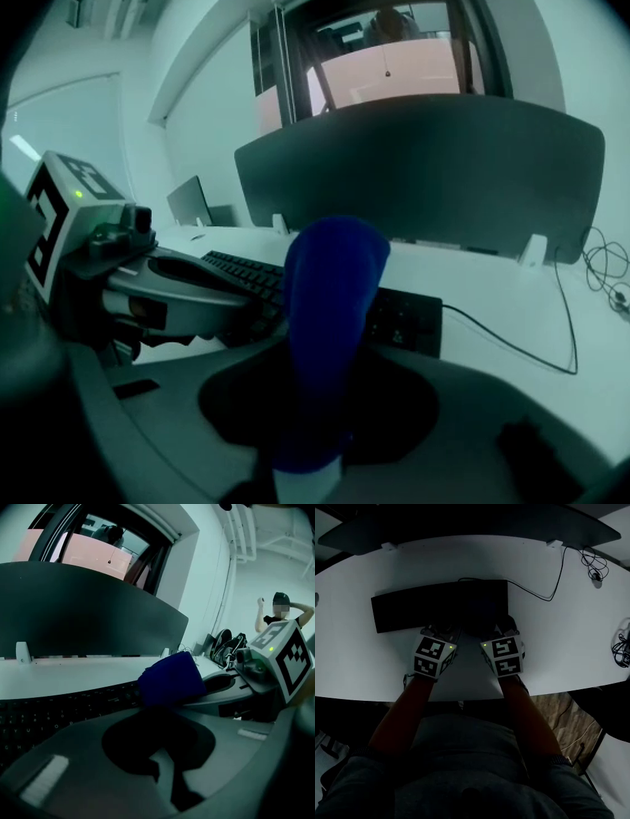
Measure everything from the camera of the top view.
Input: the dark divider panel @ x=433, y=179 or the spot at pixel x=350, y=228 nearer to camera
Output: The spot at pixel x=350, y=228.
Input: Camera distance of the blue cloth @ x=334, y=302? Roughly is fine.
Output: 3 inches.
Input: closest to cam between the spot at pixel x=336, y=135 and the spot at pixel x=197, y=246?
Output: The spot at pixel x=336, y=135.
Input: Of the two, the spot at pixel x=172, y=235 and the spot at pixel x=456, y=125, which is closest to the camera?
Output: The spot at pixel x=456, y=125.
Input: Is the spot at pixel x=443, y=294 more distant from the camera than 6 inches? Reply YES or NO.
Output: YES.
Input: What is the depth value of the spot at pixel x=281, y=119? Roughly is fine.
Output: 23 inches.
